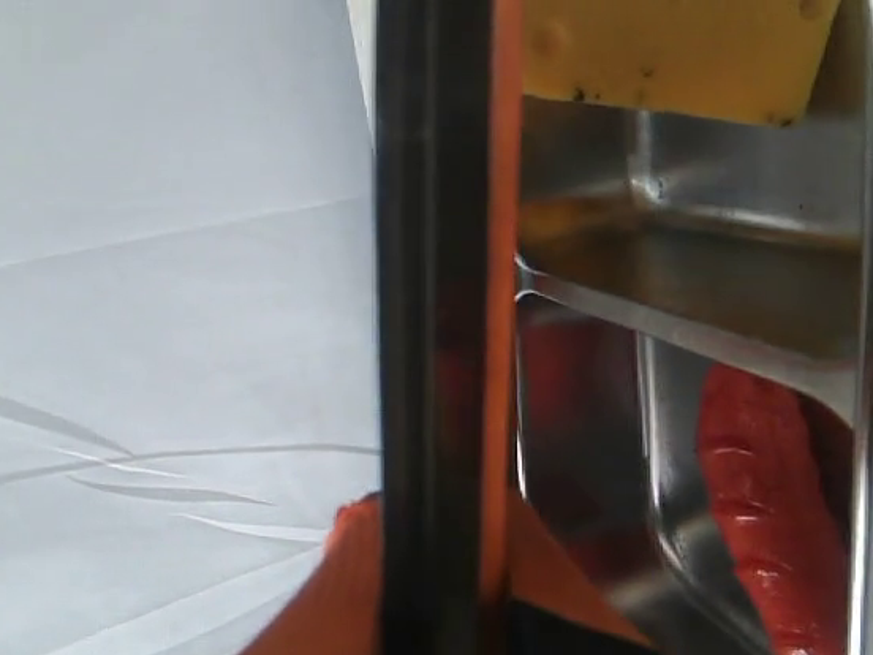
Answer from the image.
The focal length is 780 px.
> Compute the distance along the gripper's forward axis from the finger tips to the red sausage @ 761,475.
The gripper's remaining advance to be level with the red sausage @ 761,475 is 6.6 cm.
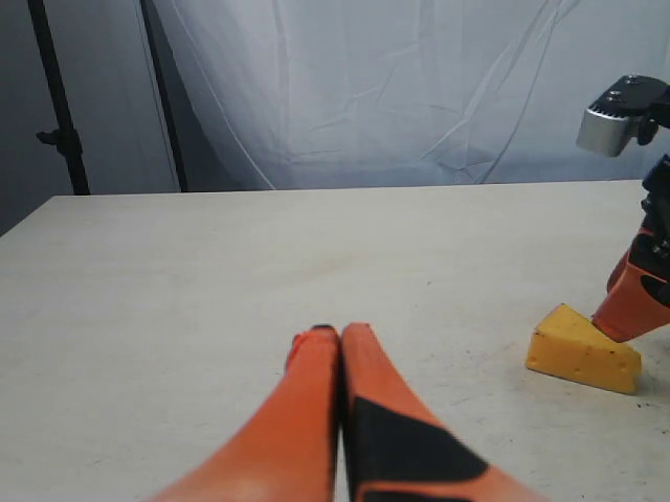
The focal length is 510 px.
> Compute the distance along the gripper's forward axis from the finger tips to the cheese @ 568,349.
The gripper's remaining advance to be level with the cheese @ 568,349 is 20.5 cm.
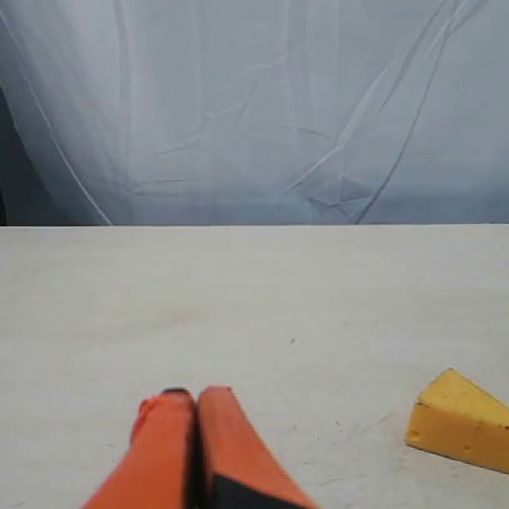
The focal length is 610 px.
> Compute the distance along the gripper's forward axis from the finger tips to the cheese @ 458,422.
The gripper's remaining advance to be level with the cheese @ 458,422 is 20.6 cm.
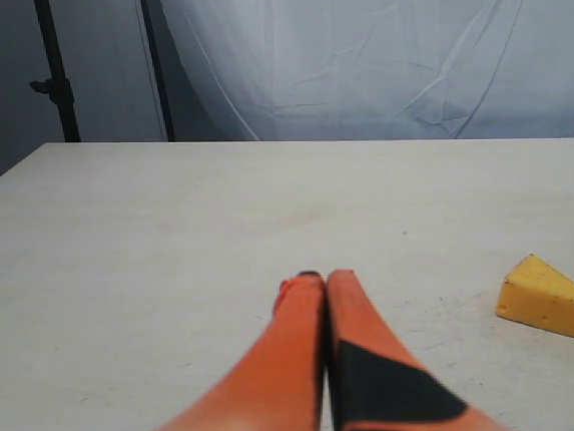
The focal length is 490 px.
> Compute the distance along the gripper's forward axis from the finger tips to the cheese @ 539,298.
The gripper's remaining advance to be level with the cheese @ 539,298 is 20.4 cm.
